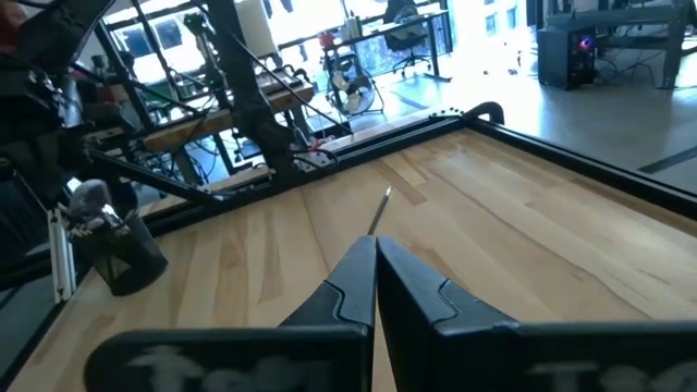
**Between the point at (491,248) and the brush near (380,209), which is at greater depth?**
the brush near (380,209)

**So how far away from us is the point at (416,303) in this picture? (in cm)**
about 6.7 cm

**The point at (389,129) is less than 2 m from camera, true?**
yes

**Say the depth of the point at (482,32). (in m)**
about 4.485 m

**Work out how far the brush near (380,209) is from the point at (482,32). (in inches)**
about 188.3 in

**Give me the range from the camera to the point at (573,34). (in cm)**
about 287.2 cm

